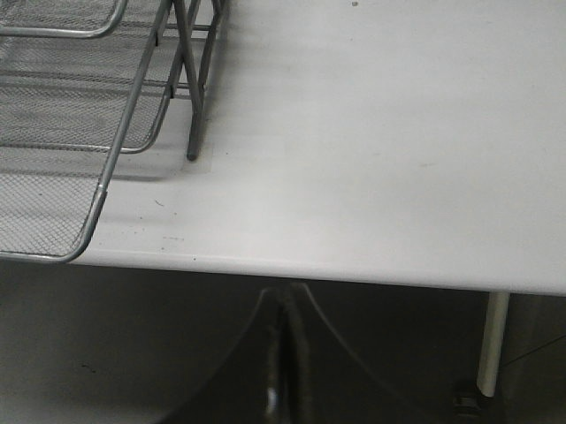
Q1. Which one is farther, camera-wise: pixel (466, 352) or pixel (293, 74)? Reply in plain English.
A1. Pixel (466, 352) sits farther back.

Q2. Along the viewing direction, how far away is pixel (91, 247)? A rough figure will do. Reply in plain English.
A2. 404 mm or so.

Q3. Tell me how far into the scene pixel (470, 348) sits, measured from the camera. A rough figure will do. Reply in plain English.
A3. 936 mm, roughly.

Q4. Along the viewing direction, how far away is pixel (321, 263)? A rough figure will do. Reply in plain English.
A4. Maybe 393 mm.

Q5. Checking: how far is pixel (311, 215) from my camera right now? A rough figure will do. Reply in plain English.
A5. It's 419 mm away.

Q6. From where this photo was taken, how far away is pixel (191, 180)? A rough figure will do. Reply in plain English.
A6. I'd say 440 mm.

